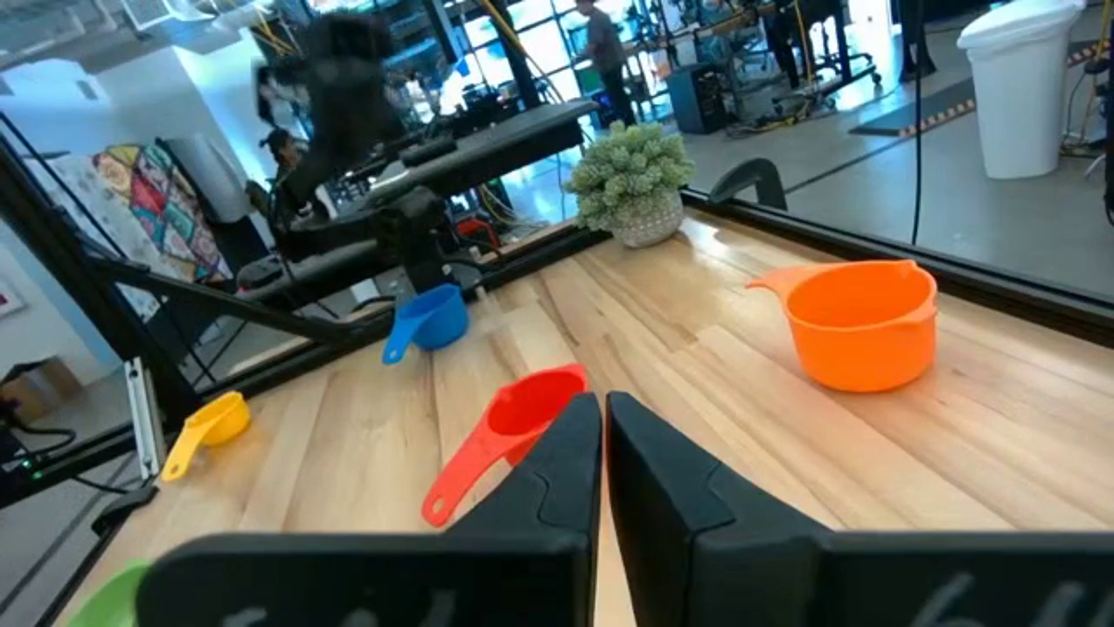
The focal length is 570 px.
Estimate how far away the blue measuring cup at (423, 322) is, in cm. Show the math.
Actual size ≈ 9.0 cm
Edges: (390, 333), (466, 308)
Apparent size = √((466 - 390)² + (333 - 308)²) = 80 px
Depth = focal length · actual size / apparent size = 570 · 9.0 / 80 = 64.1 cm
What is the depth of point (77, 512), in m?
0.622
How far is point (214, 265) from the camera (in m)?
5.069
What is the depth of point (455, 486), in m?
0.356
